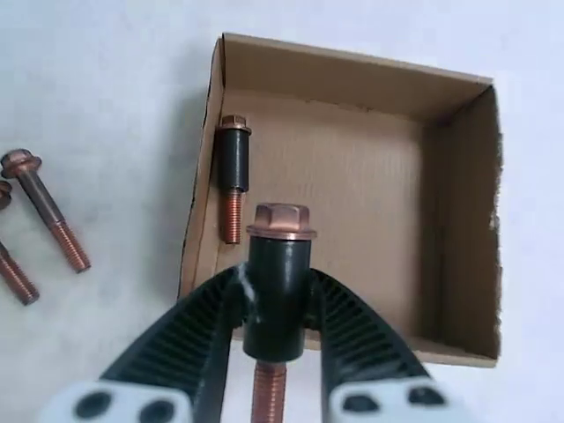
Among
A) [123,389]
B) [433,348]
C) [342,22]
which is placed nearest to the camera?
[123,389]

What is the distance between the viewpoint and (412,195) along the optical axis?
0.27m

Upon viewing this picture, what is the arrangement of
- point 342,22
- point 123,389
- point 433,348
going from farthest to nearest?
point 342,22 > point 433,348 > point 123,389

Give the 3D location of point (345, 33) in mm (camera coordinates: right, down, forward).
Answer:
(40, -130, 289)

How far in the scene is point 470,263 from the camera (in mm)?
230

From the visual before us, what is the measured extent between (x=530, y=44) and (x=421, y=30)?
9.1cm

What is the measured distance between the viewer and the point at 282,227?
116 mm

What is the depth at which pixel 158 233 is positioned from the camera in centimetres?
23.5

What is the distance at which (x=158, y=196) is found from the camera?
24.0 centimetres

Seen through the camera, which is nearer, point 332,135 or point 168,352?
point 168,352

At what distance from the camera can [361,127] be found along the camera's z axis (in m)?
0.27

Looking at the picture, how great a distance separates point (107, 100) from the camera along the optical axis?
0.25 meters

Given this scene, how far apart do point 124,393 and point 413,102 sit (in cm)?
23.4

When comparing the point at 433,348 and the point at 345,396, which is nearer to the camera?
the point at 345,396

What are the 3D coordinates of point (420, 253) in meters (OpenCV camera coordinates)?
(0.084, 0.027, 0.257)

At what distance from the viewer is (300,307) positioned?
0.393ft

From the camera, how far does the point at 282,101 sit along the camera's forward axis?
0.26 metres

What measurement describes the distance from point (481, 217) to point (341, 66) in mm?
116

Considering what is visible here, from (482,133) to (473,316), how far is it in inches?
4.18

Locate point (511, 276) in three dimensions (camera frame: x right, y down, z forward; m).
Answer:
(0.146, 0.043, 0.264)

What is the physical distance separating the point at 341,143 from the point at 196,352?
0.20 meters

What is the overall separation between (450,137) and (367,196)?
2.61 inches
